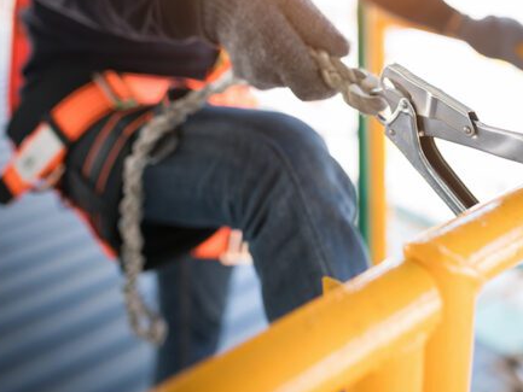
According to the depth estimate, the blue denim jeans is 1.17 m from the camera.
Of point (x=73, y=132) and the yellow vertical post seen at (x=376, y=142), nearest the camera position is point (x=73, y=132).
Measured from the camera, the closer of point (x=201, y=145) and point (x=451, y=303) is point (x=451, y=303).
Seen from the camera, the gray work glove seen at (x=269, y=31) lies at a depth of 1.11 m.
